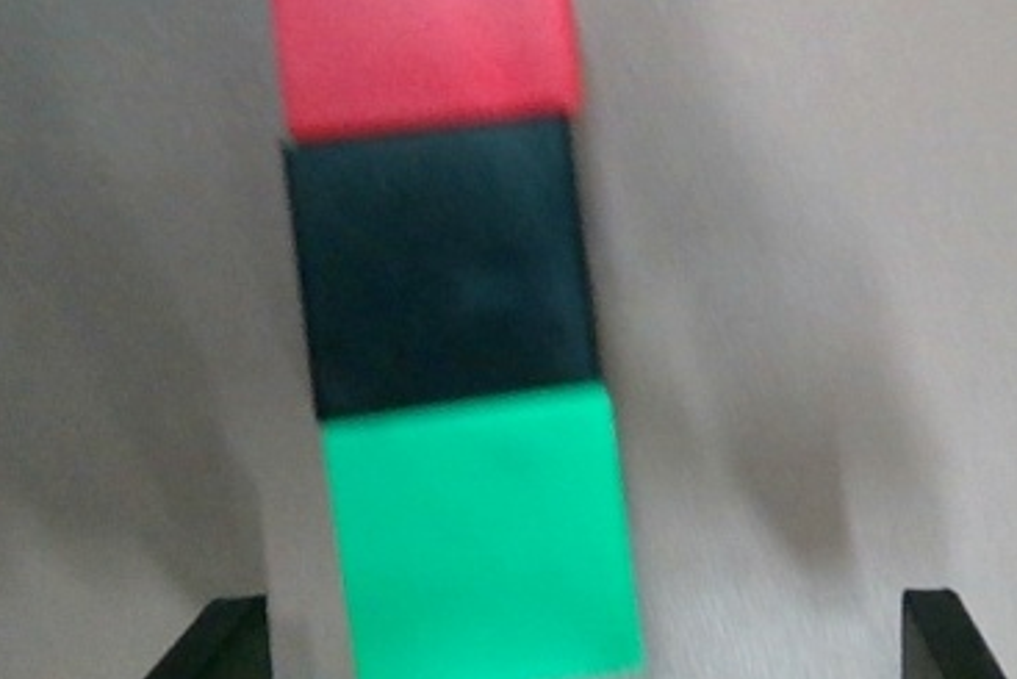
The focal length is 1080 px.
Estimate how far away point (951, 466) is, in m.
0.171
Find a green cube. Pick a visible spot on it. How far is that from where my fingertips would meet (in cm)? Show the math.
Where the fingertips would meet: pixel (587, 611), depth ≈ 16.4 cm
Green cube: pixel (475, 508), depth ≈ 12.5 cm
Forward = object depth - fingertip depth = 12.5 - 16.4 = -3.9 cm
Right of the fingertips ≈ -1.1 cm
Down from the fingertips ≈ -2.6 cm
Distance = √(forward² + right² + down²) = √((-3.9)² + (-1.1)² + (-2.6)²) = 4.8 cm
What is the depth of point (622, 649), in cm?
12.7
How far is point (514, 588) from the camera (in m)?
0.126
